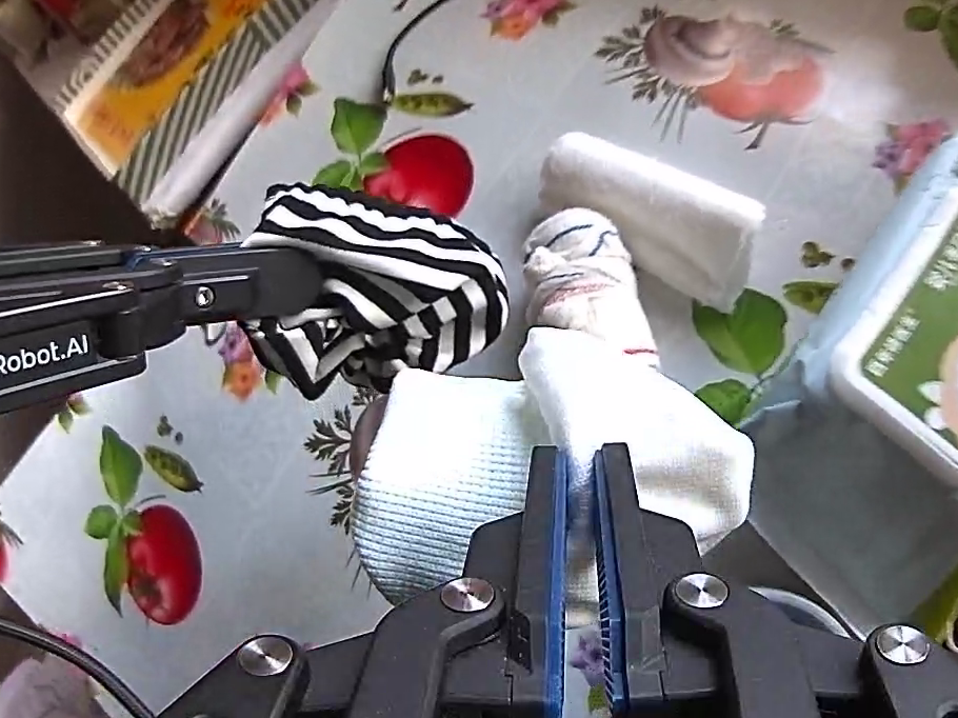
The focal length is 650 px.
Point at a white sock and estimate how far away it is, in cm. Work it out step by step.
Pixel: (580, 272)
Edge pixels: (526, 312), (635, 281)
Span in the image = √((635 − 526)² + (312 − 281)²) = 113 px
True span ≈ 4.4 cm
Depth = focal length × true span / span in the image = 650 × 4.4 / 113 = 25.3 cm
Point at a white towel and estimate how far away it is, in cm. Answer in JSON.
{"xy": [691, 230], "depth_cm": 25.6}
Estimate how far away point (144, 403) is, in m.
0.326
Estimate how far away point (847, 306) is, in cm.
20.0
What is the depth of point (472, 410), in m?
0.140
